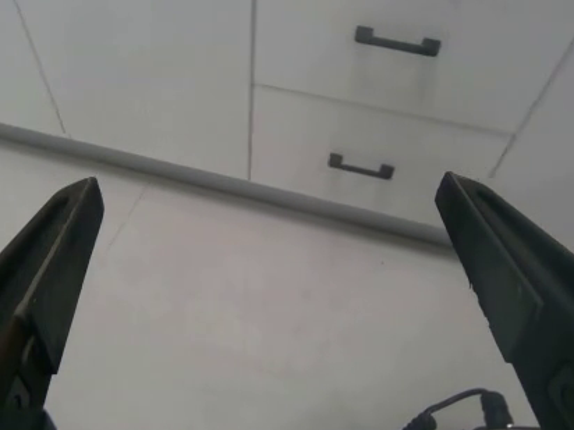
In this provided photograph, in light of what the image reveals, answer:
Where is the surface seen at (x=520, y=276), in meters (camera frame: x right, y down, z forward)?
(0.047, 0.013, 0.098)

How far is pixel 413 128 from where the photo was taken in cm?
67.5

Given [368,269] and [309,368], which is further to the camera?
[368,269]

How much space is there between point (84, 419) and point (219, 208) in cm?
44.9

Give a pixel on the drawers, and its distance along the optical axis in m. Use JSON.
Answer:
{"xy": [394, 46], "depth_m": 0.571}

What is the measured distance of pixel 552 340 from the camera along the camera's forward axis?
0.294 ft

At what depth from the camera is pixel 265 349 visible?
2.445ft

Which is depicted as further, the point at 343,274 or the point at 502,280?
the point at 343,274

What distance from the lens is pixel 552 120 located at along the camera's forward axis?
0.624 m

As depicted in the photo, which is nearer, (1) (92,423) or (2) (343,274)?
(1) (92,423)

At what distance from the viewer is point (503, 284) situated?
10.4 centimetres

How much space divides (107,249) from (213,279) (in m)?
0.213

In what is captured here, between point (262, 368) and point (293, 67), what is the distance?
46.2cm

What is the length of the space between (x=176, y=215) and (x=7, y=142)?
0.456 m

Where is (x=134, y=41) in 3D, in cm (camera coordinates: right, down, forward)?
(-23.1, -26.4, 66.3)

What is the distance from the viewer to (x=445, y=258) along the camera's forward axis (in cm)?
90.0

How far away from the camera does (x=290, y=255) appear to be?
2.833 ft

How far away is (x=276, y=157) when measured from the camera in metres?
0.779
